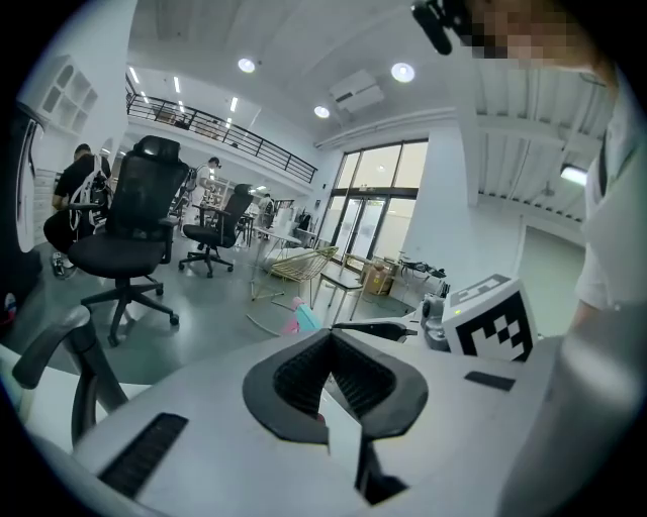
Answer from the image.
Find the distance between pixel <401, 177> and the camera. Tell me briefly.
Answer: Somewhere near 3.46 meters.
What depth would a depth sensor at the camera report for pixel <466, 249>? Tell me briefly.
Answer: Looks like 2.16 meters.
Give me the depth of pixel <372, 289>. Tell me briefly.
Answer: Looks like 2.79 meters.
Compare the depth of pixel <233, 233> and pixel <390, 222>. Which is farther? Answer in a sentence.
Answer: Pixel <390, 222> is farther.
depth from camera for pixel <336, 212>
Tell me briefly.
Answer: 4.89 meters from the camera.
